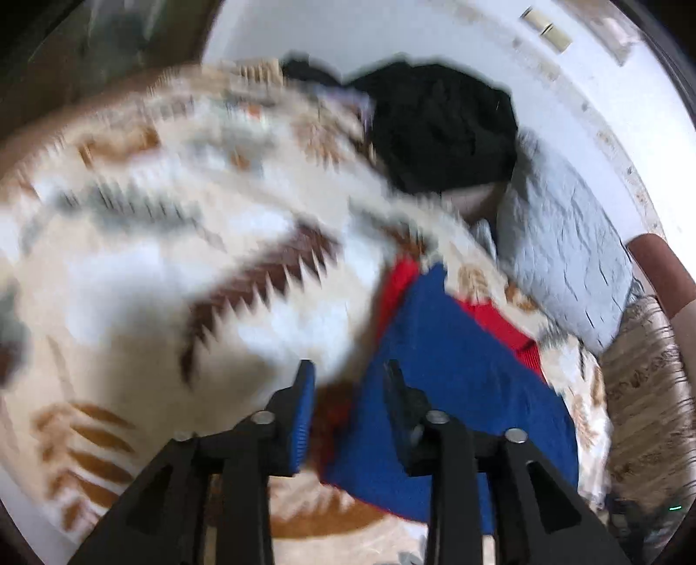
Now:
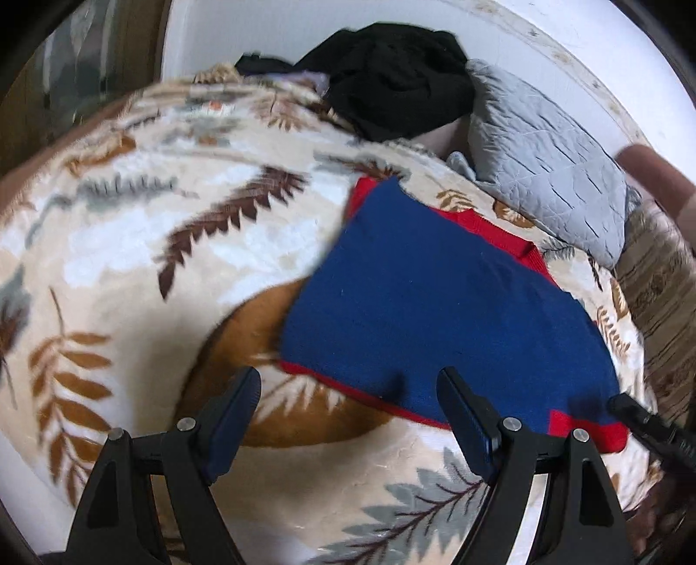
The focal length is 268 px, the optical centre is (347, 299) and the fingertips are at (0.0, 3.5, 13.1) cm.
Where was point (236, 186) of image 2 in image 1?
[265, 240]
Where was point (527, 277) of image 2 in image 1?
[523, 384]
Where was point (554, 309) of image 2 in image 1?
[537, 413]
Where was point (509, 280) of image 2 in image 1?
[508, 390]
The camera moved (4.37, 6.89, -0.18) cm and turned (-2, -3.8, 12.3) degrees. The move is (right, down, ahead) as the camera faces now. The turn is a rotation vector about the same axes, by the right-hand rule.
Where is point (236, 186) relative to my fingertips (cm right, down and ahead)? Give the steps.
Match in image 1: (265, 240)
Lens distortion: too large to triangulate
Depth by eye ≈ 24.1 cm
Right of the camera ≈ -11.4 cm
Down from the camera ≈ -11.6 cm
From the fingertips = (right, down, depth) - fingertips = (-11.4, -11.6, 24.1) - (0.0, 3.5, 13.1) = (-11.4, -15.1, 11.0) cm
Between the fingers? no
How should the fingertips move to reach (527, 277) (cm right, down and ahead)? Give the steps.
Match in image 1: (523, 384)
Lens distortion: too large to triangulate
Depth by eye ≈ 25.9 cm
Right of the camera ≈ 20.9 cm
Down from the camera ≈ -2.5 cm
From the fingertips = (right, down, depth) - fingertips = (20.9, -2.5, 25.9) - (0.0, 3.5, 13.1) = (20.9, -6.0, 12.8) cm
Between the fingers? no
